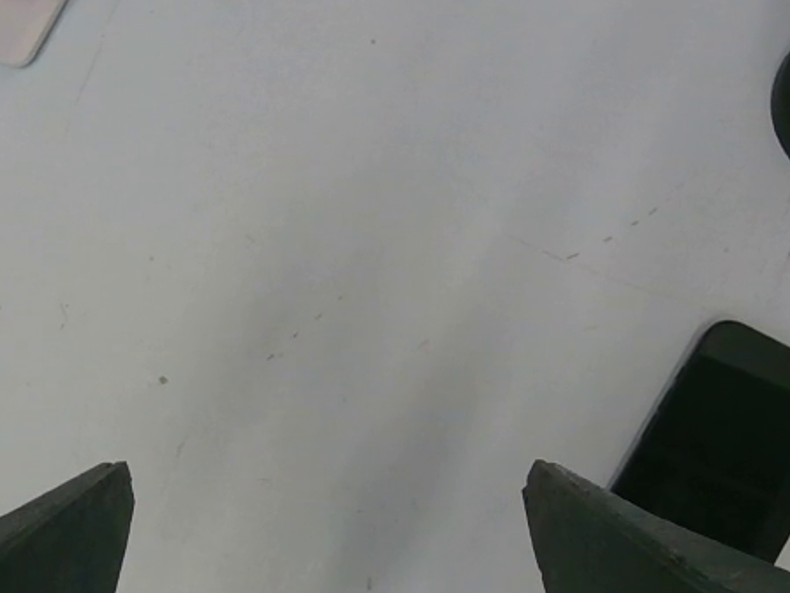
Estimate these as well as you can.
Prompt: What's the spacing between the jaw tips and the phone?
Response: About 233 millimeters.

